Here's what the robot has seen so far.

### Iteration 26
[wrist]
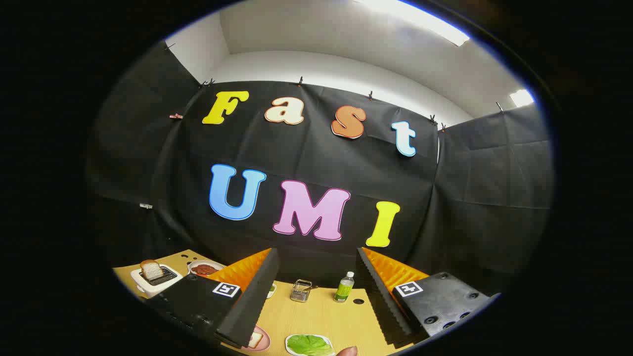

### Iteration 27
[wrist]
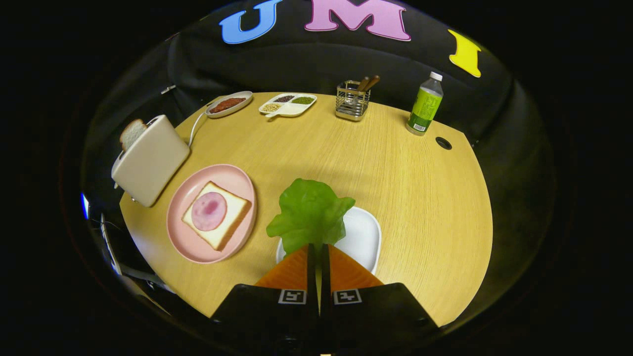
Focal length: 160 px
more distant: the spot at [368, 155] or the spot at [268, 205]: The spot at [368, 155].
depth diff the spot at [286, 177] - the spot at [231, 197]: 0.05 m.
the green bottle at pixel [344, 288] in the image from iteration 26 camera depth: 0.55 m.
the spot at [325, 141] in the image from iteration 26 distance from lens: 0.85 m.
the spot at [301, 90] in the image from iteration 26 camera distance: 0.88 m.
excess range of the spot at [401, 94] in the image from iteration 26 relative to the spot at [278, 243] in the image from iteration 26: 0.35 m.
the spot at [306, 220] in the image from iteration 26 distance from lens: 0.78 m.
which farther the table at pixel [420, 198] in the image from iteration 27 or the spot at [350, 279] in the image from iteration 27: The table at pixel [420, 198] in the image from iteration 27.
